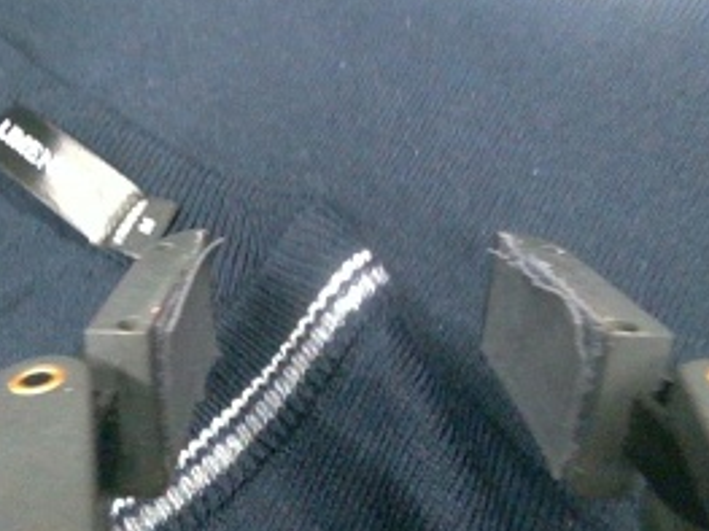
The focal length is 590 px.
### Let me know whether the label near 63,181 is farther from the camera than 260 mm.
No

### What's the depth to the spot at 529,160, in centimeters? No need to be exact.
14

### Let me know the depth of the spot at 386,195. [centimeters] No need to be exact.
13

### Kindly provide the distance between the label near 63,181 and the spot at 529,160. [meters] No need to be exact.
0.11

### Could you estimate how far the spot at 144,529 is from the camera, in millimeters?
86

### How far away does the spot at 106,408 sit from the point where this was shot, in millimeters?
65

